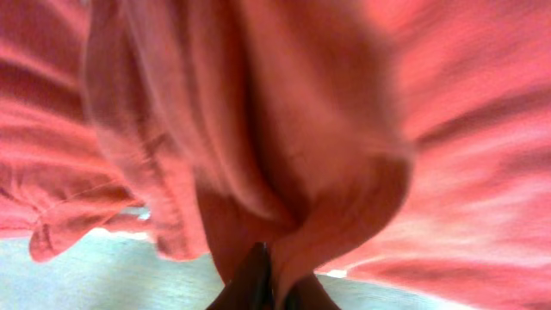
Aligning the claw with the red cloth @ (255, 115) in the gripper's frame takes 7mm left and 39mm up.
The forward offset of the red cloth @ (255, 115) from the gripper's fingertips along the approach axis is 33mm.
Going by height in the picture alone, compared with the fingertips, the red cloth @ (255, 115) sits higher.
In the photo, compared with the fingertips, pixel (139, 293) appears lower.
